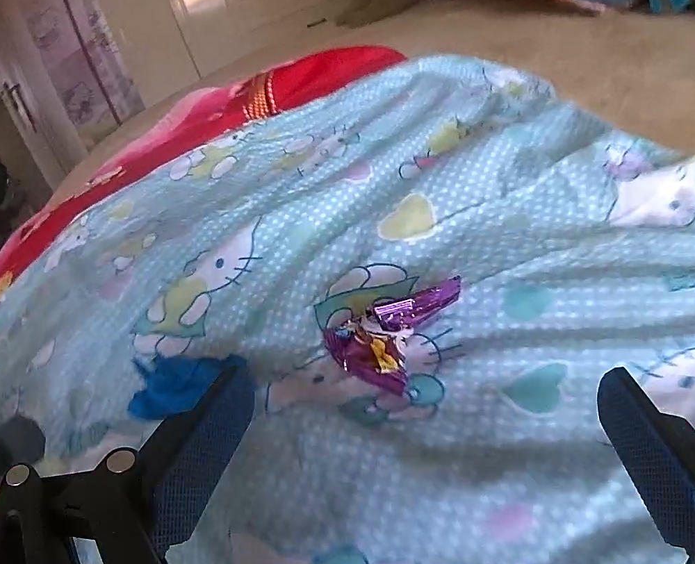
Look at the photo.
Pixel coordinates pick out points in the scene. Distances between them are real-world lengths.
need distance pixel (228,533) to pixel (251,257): 19.8 cm.
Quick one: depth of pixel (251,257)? 31.0 cm.
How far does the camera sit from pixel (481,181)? 26.0 cm.
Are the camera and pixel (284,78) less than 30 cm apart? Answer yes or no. No.
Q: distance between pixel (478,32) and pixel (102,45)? 312.3 cm.
